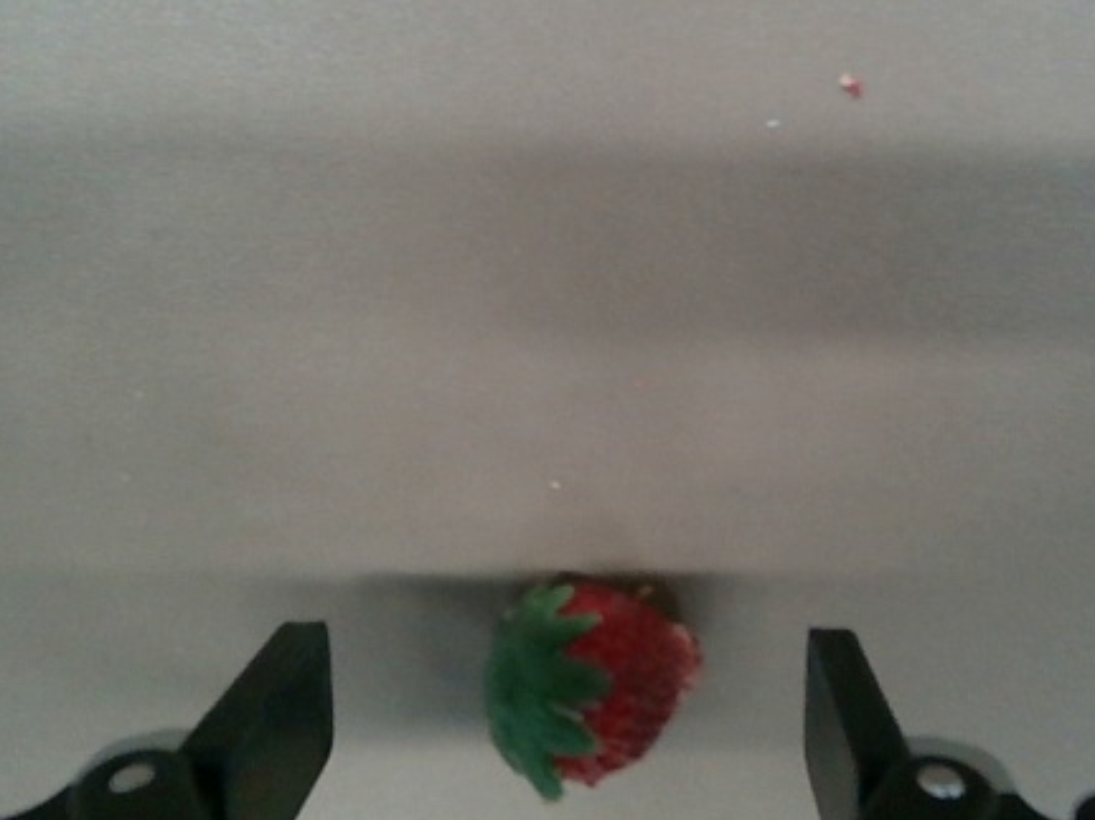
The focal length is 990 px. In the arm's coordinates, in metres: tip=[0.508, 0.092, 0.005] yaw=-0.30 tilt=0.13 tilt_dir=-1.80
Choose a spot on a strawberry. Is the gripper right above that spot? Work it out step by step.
Strawberry: pixel (593, 671)
Where the gripper would land: (576, 663)
Error right in the picture ≈ 0.004 m
Error up in the picture ≈ 0.004 m
Picture right, in the arm's axes = (cos(yaw), sin(yaw)) = (cos(-0.30), sin(-0.30)) = (0.955, -0.296)
Picture up, in the arm's axes = (-sin(yaw), cos(yaw)) = (0.296, 0.955)
Move = error right × picture right + error up × picture up = 0.004 × (0.955, -0.296) + 0.004 × (0.296, 0.955) = (0.005, 0.003) m
Goal = tip + move = (0.508, 0.092) + (0.005, 0.003) = (0.513, 0.095) m
Length of the move = √(0.005² + 0.003²) = 0.006 m
Lined up (within 0.02 m)? 0.006 < 0.02, so yes
